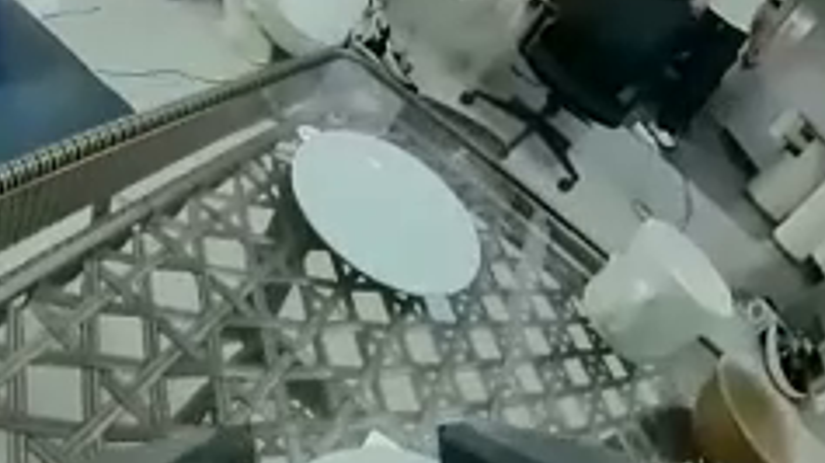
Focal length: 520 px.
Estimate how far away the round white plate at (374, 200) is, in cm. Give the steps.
Real size ≈ 15.6 cm
Opposite edges: (296, 153), (475, 273)
Size in the image = √((475 − 296)² + (273 − 153)²) = 216 px
Depth = focal length × real size / size in the image = 520 × 15.6 / 216 = 37.6 cm
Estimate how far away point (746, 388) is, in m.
0.388
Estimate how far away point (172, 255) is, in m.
0.284
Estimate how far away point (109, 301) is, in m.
0.247
